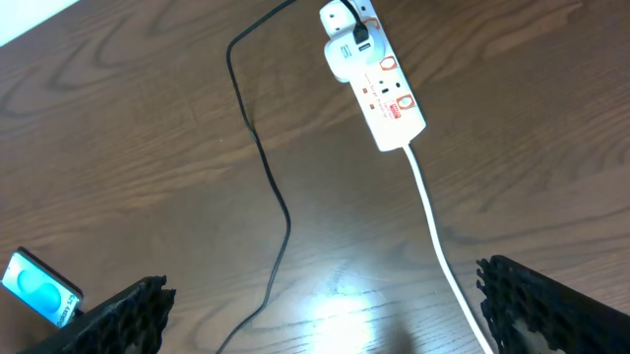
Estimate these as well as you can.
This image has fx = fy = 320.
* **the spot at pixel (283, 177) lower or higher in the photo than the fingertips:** Higher.
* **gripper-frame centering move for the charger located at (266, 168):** 0.067 m left / 0.108 m down.
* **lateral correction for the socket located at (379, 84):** 0.082 m right.
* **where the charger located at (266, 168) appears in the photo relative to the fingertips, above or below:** Above.
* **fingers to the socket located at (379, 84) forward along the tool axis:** 0.341 m.
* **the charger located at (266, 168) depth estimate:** 0.454 m.
